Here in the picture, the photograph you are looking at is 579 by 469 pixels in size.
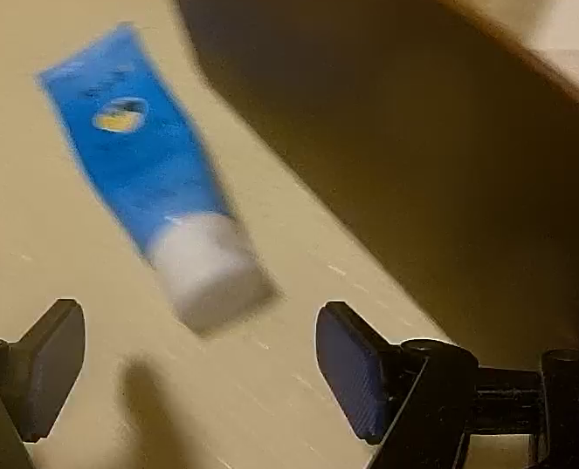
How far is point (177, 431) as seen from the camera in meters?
0.182

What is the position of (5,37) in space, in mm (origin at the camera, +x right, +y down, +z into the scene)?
(-131, -90, 272)

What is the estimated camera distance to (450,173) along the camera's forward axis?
0.121m

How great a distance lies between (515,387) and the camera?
0.090m

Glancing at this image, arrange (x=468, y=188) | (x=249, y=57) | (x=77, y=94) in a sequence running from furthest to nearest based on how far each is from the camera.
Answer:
(x=77, y=94)
(x=249, y=57)
(x=468, y=188)

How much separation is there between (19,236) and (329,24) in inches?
5.86

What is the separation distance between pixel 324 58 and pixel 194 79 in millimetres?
119

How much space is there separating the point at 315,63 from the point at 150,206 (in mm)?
81

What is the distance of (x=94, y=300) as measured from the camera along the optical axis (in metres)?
0.205

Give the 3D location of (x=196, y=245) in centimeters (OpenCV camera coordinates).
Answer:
(-2.6, 0.3, 18.1)

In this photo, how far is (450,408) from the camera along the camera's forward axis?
0.270 ft

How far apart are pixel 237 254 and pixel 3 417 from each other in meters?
0.110

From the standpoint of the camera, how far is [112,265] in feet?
0.690

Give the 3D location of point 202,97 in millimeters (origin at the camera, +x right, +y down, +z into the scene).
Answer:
(-32, -51, 239)

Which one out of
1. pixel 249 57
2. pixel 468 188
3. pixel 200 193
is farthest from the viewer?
pixel 200 193

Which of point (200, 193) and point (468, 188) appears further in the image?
point (200, 193)

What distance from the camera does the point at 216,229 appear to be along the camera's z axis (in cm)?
18.5

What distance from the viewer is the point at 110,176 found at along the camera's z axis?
0.703 ft

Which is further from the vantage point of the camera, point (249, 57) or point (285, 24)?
point (249, 57)

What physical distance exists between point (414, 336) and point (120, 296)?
0.093 metres

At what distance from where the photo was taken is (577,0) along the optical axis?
237 millimetres

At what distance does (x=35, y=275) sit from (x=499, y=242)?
15.6cm
